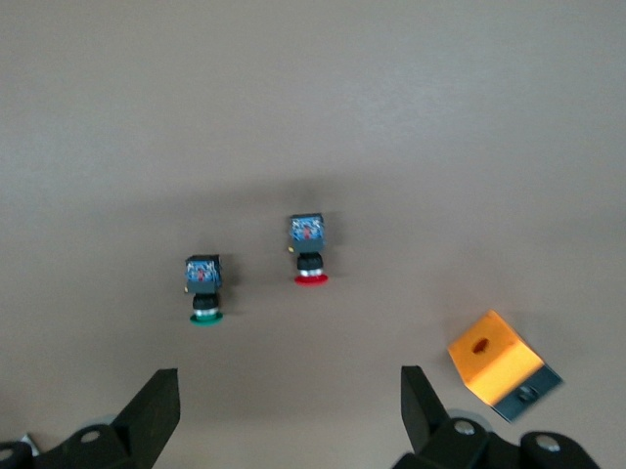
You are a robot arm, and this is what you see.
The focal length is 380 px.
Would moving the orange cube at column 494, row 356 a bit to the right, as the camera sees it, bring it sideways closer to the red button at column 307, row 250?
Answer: no
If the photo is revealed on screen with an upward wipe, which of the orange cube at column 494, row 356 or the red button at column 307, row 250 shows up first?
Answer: the orange cube
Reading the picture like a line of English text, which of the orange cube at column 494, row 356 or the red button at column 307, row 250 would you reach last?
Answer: the orange cube
